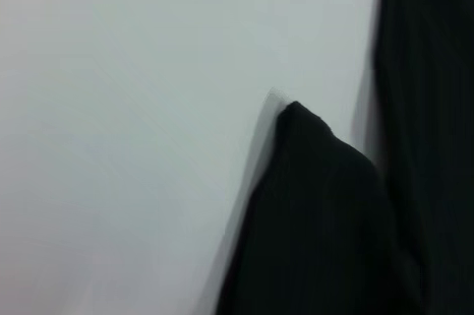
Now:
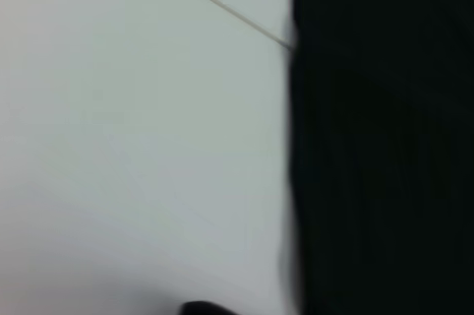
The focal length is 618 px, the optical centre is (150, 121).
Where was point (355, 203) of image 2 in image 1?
[426, 107]
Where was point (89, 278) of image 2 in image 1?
[181, 80]
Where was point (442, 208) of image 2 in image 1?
out of view
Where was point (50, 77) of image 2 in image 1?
out of view
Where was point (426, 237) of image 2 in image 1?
out of view
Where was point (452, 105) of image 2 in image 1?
out of view
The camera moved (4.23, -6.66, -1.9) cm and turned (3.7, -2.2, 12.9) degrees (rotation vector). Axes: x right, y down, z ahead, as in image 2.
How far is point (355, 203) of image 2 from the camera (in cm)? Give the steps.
Match in image 1: (426, 107)
Lens distortion: small
Corrected for the turn = (426, 107) rotated by (-3.7, 2.2, -12.9) degrees = (448, 82)
Parallax in y = 82 - 203 = -121 px
Pixels from centre = 82 - 121 = -39 px
Depth = (focal length · move down - pixels from centre · move ahead) / parallax = (618 · (-6.66) - (-39) · (-1.9)) / (-121) = (-4115.88 - 74.1) / (-121) = -4189.98 / (-121) = 34.6 cm
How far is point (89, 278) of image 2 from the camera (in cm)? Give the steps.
Match in image 1: (181, 80)
Lens distortion: small
Corrected for the turn = (181, 80) rotated by (-3.7, 2.2, -12.9) degrees = (199, 111)
Parallax in y = 111 - 278 = -167 px
Pixels from centre = 111 - 121 = -10 px
Depth = (focal length · move down - pixels from centre · move ahead) / parallax = (618 · (-6.66) - (-10) · (-1.9)) / (-167) = (-4115.88 - 19) / (-167) = -4134.88 / (-167) = 24.8 cm
